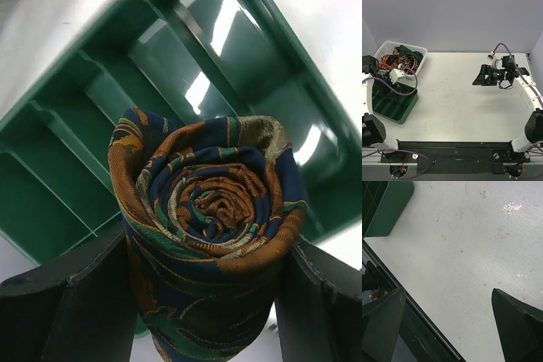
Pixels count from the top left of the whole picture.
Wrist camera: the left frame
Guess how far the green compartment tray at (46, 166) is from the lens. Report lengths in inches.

12.6 inches

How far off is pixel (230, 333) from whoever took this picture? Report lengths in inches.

4.3 inches

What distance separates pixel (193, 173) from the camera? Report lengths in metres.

0.120 metres

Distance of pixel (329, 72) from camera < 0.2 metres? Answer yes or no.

no

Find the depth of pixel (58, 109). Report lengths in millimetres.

291 millimetres

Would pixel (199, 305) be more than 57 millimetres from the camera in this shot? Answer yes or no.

yes

